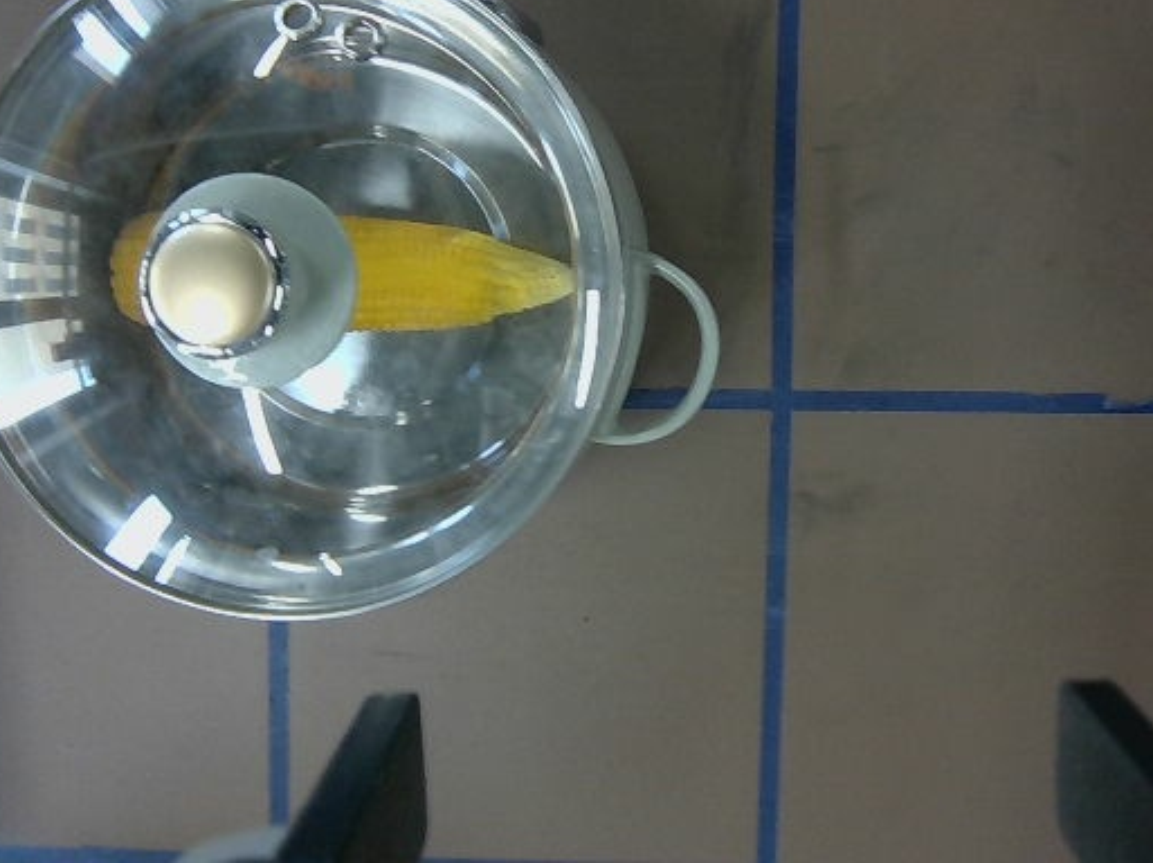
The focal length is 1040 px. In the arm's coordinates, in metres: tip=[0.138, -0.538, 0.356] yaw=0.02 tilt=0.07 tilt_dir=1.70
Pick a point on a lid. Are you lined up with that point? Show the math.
Lid: at (380, 482)
Where the gripper would land: (688, 427)
Error right in the image ≈ -0.126 m
Error up in the image ≈ -0.008 m
Image right, in the arm's axes = (cos(yaw), sin(yaw)) = (cos(0.02), sin(0.02)) = (1.000, 0.020)
Image up, in the arm's axes = (-sin(yaw), cos(yaw)) = (-0.020, 1.000)
Move = error right * image right + error up * image up = -0.126 * (1.000, 0.020) + (-0.008) * (-0.020, 1.000) = (-0.126, -0.011) m
New position = tip + move = (0.138, -0.538) + (-0.126, -0.011) = (0.012, -0.549) m
Distance to move = sqrt((-0.126)^2 + (-0.011)^2) = 0.126 m
Lined up (within 0.02 m)? 0.126 >= 0.02, so no
